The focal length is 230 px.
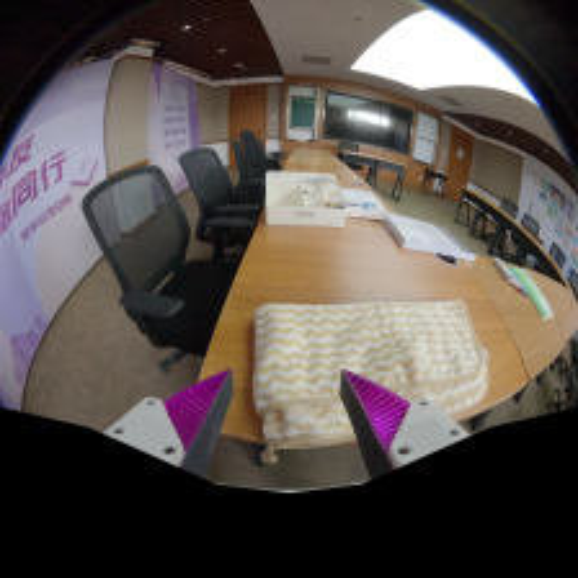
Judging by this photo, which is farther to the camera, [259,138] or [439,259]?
[259,138]

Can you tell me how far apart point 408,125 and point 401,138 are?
48.4 centimetres

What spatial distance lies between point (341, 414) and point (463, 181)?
7716mm

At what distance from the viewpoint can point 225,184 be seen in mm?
1390

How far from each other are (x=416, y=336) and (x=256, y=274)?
0.286 meters

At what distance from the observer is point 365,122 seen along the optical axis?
4.089 m

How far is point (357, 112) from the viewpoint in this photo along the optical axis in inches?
154.76

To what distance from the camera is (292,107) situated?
398.6 centimetres

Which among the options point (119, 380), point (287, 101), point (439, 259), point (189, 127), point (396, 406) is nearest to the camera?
point (396, 406)

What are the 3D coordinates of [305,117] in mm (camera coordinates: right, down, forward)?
(385, -4009, 4161)

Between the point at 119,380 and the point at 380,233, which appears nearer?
the point at 380,233

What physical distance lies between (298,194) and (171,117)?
3.598m

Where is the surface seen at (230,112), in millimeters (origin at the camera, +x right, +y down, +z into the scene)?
(-1422, -4285, 4086)

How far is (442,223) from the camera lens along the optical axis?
3.114 metres

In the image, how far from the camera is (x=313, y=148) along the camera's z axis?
4678 mm

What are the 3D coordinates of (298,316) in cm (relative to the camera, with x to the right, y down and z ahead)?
(1.1, 3.7, 29.7)

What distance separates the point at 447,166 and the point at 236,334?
283.04 inches

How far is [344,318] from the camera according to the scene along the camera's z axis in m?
0.299

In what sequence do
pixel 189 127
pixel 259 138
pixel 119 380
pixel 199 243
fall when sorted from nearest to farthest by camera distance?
pixel 119 380 → pixel 199 243 → pixel 189 127 → pixel 259 138

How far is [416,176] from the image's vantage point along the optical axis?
191.62 inches

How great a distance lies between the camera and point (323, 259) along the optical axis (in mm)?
457

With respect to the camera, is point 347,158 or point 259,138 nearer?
point 347,158

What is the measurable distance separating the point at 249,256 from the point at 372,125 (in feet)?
18.782
